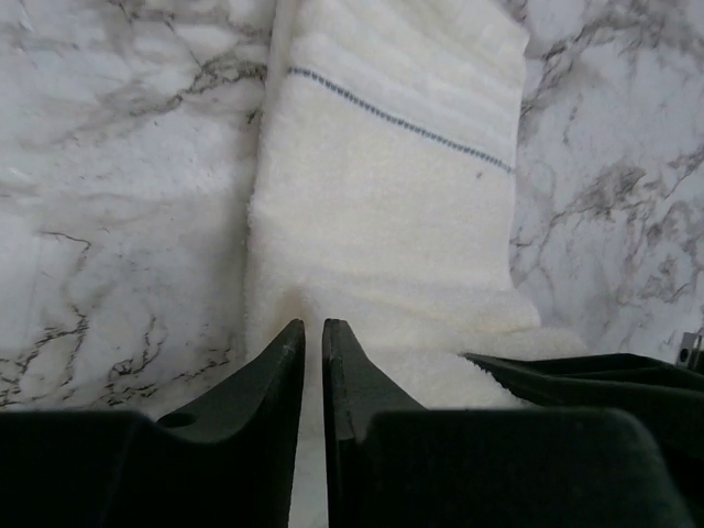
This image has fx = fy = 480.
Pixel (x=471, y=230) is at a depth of 0.261m.
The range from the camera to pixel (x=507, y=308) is 0.252m.
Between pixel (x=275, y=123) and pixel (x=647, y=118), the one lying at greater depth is pixel (x=647, y=118).
